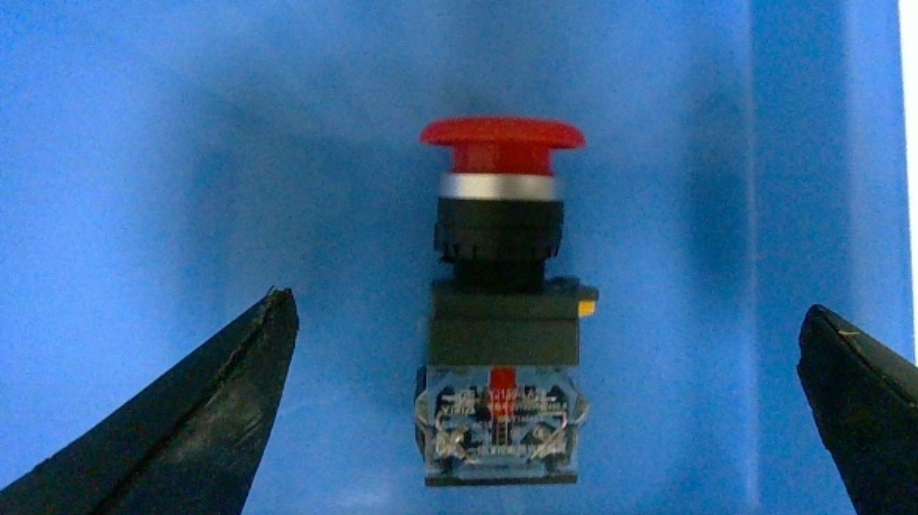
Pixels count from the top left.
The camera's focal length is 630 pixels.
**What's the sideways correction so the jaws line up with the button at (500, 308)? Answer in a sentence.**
Taken left-right from the claw, the button at (500, 308) is located 0.005 m to the left.

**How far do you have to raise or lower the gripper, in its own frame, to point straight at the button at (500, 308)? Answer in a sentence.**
The TCP, moving up or down in the tool frame to center on the button at (500, 308), needs to go 0.018 m down.

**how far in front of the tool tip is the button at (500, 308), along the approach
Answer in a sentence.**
Along the gripper's pointing direction, the button at (500, 308) lies ahead of the fingertips by 0.018 m.

